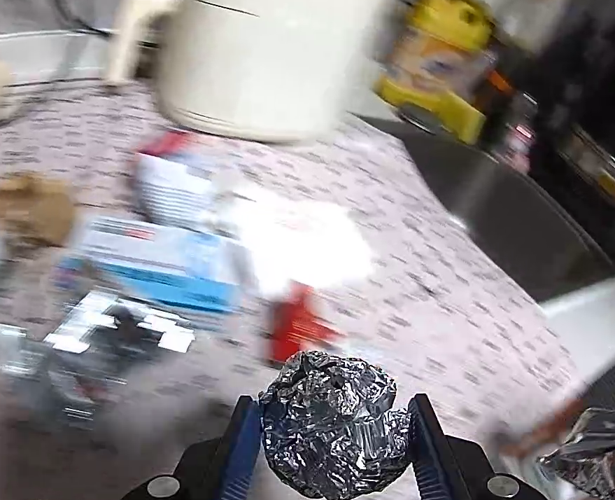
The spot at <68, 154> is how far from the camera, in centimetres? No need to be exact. 34 centimetres
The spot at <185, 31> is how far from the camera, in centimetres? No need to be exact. 36 centimetres
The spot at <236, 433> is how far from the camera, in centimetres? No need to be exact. 10 centimetres
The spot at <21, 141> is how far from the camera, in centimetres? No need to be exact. 33 centimetres
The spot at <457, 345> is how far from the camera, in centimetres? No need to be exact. 31 centimetres
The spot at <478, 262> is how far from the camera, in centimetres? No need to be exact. 41 centimetres
